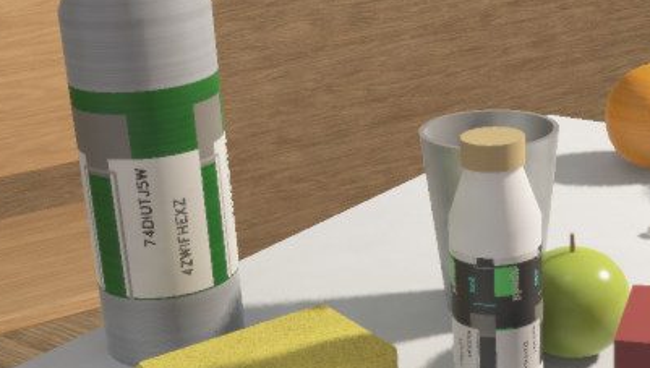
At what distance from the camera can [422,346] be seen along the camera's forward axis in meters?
0.664

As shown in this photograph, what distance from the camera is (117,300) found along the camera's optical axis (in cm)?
65.8

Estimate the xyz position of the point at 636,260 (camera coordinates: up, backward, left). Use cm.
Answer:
(-4.6, -75.3, -19.0)

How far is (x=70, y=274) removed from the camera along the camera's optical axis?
190.4 centimetres

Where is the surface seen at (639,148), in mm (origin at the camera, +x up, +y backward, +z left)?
(26, -882, -225)

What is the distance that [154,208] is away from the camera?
0.633 m

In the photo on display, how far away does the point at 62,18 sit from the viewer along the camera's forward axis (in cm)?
62.2

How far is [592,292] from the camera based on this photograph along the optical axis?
1.995 ft

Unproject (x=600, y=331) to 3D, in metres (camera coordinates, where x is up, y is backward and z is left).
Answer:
(-0.073, -0.611, -0.137)

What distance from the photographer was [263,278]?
0.770 m

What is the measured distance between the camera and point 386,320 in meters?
0.698

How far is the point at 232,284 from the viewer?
672mm
